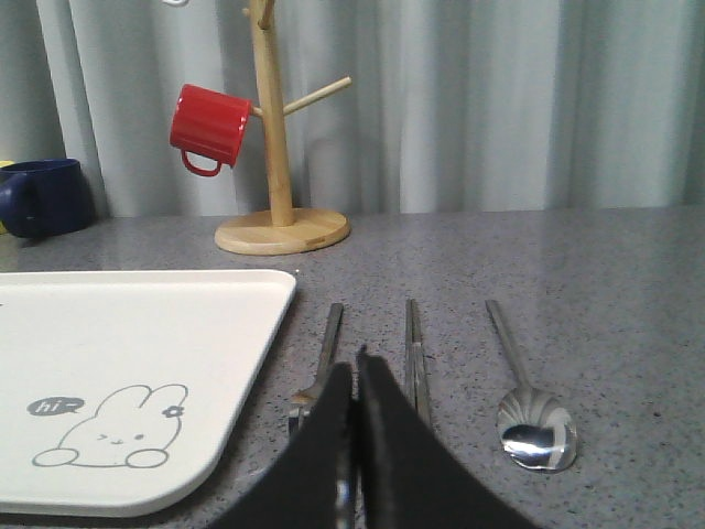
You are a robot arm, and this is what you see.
Input: Would the tray at (130,368) appear on the right or left if this photo were shown mirrored?
Output: right
Input: Sliding the fork at (304,399) away from the spoon at (534,427)? Push it right or left, as the camera sees it?
Output: left
Input: To shift a zoomed-in viewing window from the fork at (304,399) over to the spoon at (534,427), would the window move right or left?
Output: right
